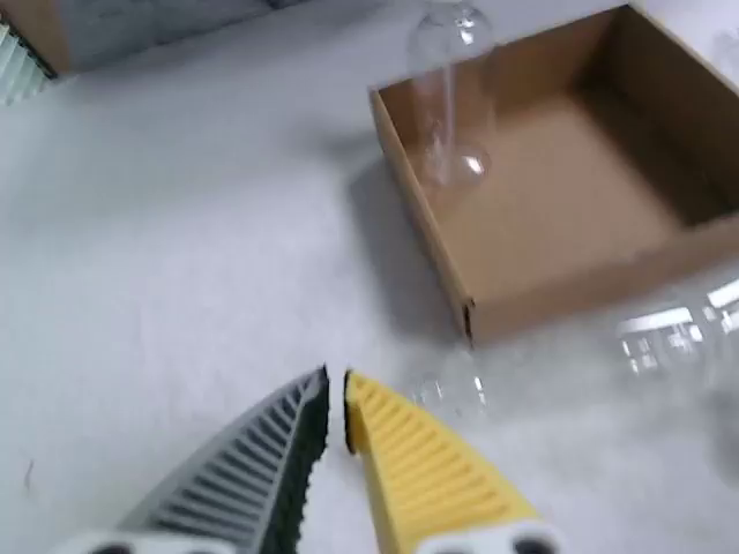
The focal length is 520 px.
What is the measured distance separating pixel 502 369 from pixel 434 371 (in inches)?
1.24

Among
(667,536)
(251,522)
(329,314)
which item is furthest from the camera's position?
(329,314)

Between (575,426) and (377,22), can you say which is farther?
(377,22)

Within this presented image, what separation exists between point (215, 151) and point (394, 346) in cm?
19.7

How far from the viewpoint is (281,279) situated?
11.53 inches

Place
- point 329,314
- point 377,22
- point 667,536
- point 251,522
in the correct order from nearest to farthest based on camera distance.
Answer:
point 251,522 → point 667,536 → point 329,314 → point 377,22

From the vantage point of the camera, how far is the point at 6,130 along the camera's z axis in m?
0.43

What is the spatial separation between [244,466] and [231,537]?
1.6cm

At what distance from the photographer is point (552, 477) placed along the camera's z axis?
0.711 ft

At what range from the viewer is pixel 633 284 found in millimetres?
237

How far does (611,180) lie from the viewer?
0.28 m

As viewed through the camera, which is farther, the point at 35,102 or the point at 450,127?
the point at 35,102

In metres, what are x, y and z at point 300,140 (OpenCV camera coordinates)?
(-0.047, -0.092, 0.346)

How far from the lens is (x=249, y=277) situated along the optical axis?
0.30 metres

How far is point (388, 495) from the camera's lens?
0.300 ft

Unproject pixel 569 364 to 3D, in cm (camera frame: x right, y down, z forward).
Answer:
(9.0, 3.9, 23.6)

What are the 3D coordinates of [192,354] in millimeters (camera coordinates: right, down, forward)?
(-97, 41, 283)

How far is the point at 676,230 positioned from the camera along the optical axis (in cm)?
25.7

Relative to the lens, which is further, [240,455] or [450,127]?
[450,127]

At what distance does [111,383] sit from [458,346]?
0.619 feet

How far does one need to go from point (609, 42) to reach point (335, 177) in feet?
0.59

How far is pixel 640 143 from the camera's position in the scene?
0.29 metres

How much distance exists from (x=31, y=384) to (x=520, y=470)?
0.27m
